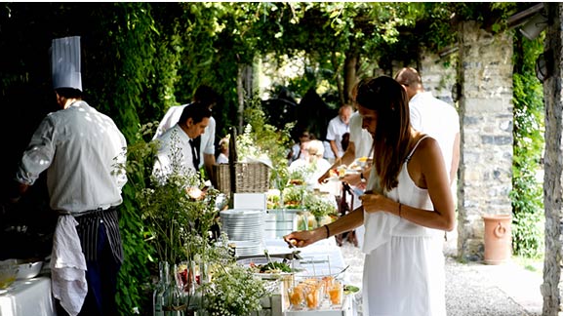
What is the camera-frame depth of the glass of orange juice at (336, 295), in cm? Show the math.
Edge pixels: (336, 279), (333, 306)
Actual size parallel to the image plane ≈ 10.1 cm
Apparent size = √((336 − 333)² + (306 − 279)²) = 27 px
Focal length ≈ 880 px
Depth = focal length × actual size ÷ apparent size = 880 × 10.1 ÷ 27 = 329.2 cm
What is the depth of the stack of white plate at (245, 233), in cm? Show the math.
Edge pixels: (242, 209), (242, 256)
Actual size parallel to the image plane ≈ 26.5 cm
Apparent size = 256 − 209 = 47 px
Depth = focal length × actual size ÷ apparent size = 880 × 26.5 ÷ 47 = 496.2 cm
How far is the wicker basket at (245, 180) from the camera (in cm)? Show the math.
Edge pixels: (217, 179), (270, 176)
Actual size parallel to the image plane ≈ 37.4 cm
Apparent size = √((270 − 217)² + (179 − 176)²) = 53 px
Depth = focal length × actual size ÷ apparent size = 880 × 37.4 ÷ 53 = 621.0 cm
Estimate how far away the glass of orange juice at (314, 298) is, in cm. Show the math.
Edge pixels: (313, 284), (313, 309)
Actual size parallel to the image plane ≈ 9.2 cm
Apparent size = 309 − 284 = 25 px
Depth = focal length × actual size ÷ apparent size = 880 × 9.2 ÷ 25 = 323.8 cm
